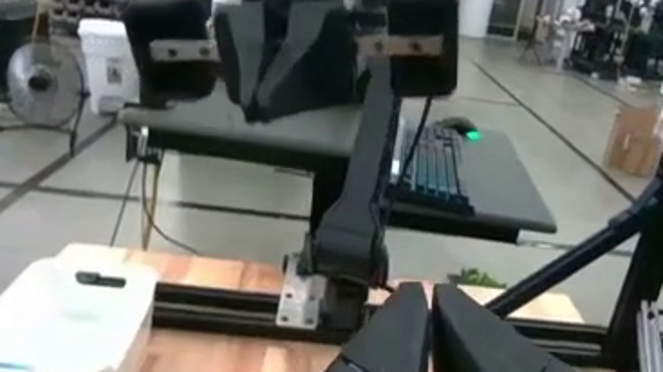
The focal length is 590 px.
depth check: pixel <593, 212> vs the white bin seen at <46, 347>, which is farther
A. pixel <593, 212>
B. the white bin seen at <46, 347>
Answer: A
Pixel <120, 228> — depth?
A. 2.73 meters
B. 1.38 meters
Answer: A
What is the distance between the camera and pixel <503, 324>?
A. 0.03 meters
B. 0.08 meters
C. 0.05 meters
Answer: B
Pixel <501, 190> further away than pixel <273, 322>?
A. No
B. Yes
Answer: B
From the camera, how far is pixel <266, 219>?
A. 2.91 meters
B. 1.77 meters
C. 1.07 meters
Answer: A
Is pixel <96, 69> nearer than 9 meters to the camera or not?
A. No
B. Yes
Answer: B
